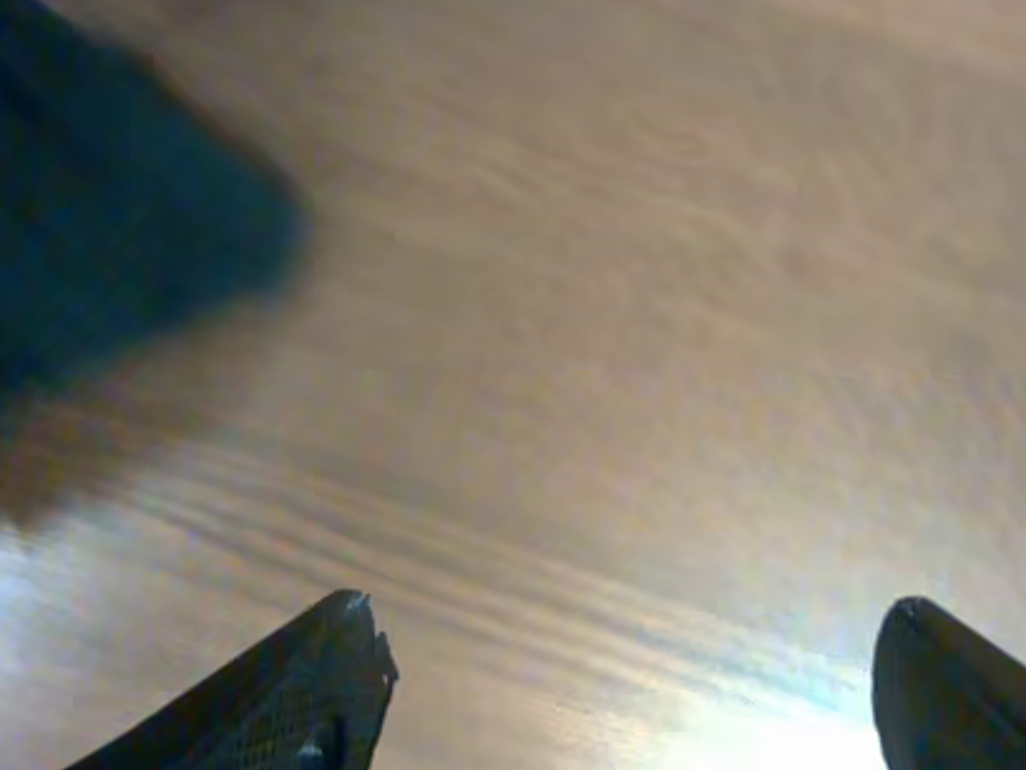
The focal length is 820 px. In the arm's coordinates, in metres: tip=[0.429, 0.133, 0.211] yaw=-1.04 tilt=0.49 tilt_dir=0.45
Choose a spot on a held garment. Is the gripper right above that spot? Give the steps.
Held garment: at (6, 265)
Where the gripper would land: (608, 464)
Error right in the picture ≈ -0.235 m
Error up in the picture ≈ 0.076 m
Picture right, in the arm's axes = (cos(yaw), sin(yaw)) = (cos(-1.04), sin(-1.04)) = (0.506, -0.862)
Picture up, in the arm's axes = (-sin(yaw), cos(yaw)) = (0.862, 0.506)
Move = error right × picture right + error up × picture up = -0.235 × (0.506, -0.862) + 0.076 × (0.862, 0.506) = (-0.053, 0.241) m
Goal = tip + move = (0.429, 0.133) + (-0.053, 0.241) = (0.376, 0.374) m
Length of the move = √((-0.053)² + 0.241²) = 0.247 m
Lined up (within 0.02 m)? 0.247 ≥ 0.02, so no
